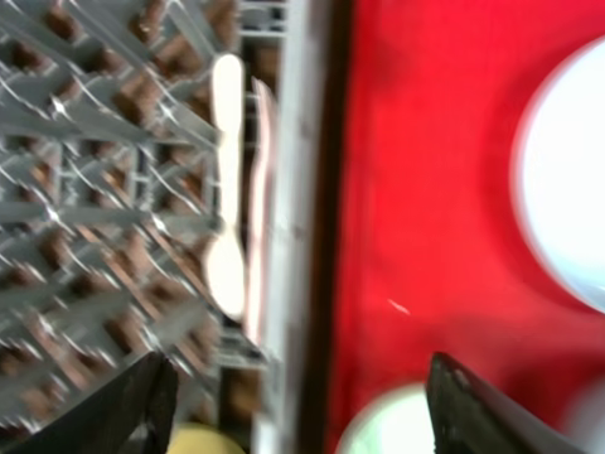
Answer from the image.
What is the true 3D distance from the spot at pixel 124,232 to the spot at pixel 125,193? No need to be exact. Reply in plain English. The distance of the spot at pixel 124,232 from the spot at pixel 125,193 is about 27 mm.
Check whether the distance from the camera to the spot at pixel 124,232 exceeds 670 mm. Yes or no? No.
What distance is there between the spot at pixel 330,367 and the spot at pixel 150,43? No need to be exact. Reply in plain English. The vector from the spot at pixel 330,367 to the spot at pixel 150,43 has a length of 248 mm.
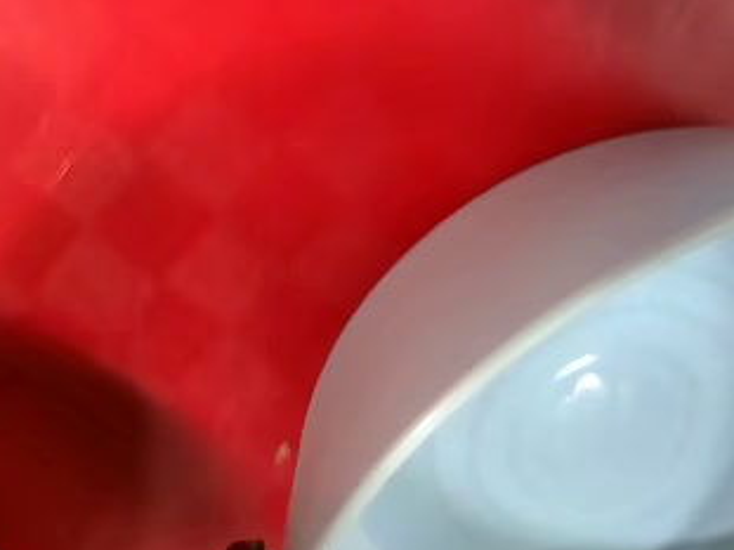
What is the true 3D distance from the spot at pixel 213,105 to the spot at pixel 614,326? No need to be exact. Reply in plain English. The distance of the spot at pixel 213,105 from the spot at pixel 614,326 is about 70 mm.
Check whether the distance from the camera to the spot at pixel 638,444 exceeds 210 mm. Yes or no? No.
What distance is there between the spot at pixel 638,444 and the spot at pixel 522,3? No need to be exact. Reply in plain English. The vector from the spot at pixel 638,444 to the spot at pixel 522,3 has a length of 77 mm.
